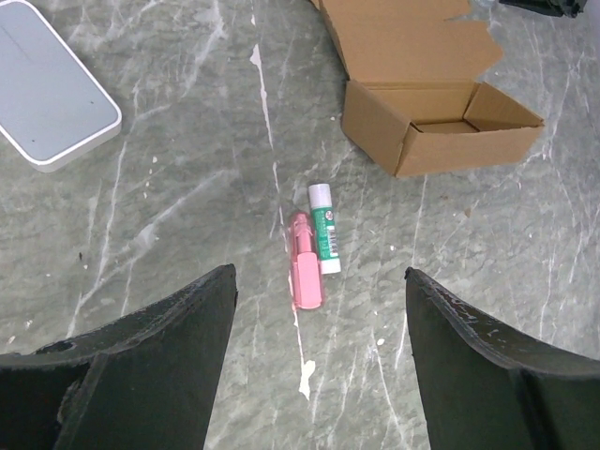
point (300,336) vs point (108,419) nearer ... point (108,419)
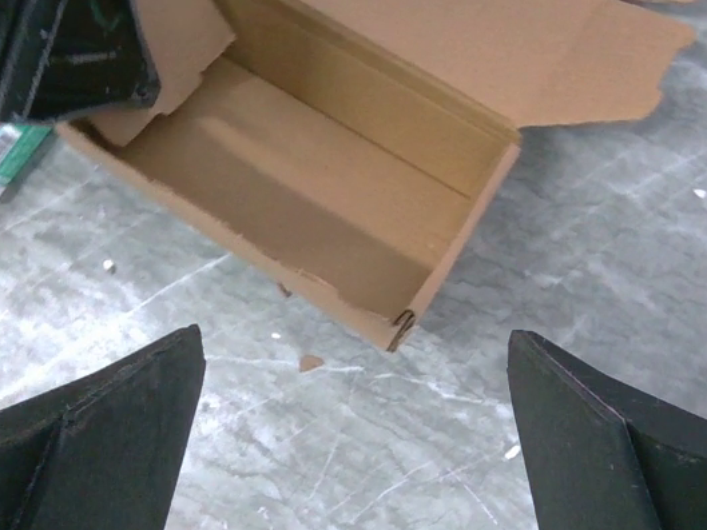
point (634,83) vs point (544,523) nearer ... point (544,523)
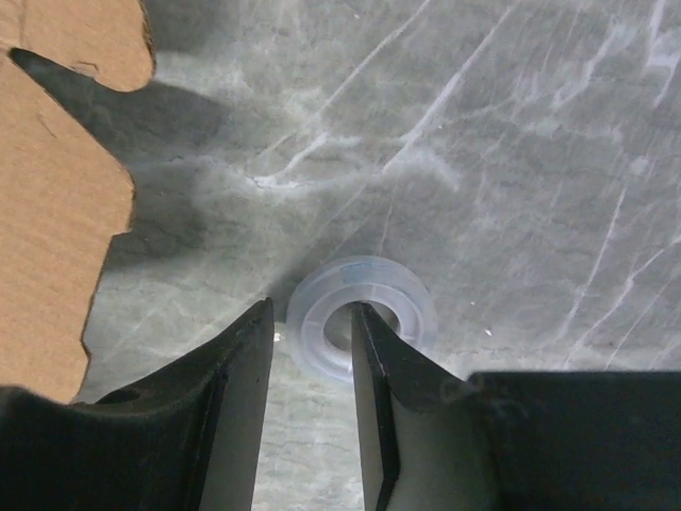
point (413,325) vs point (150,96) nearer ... point (150,96)
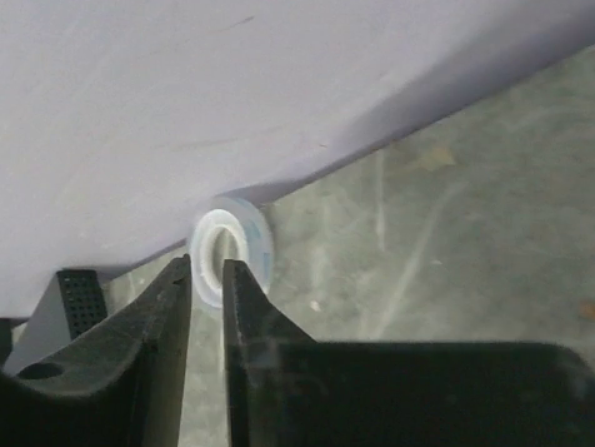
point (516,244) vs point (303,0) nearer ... point (303,0)
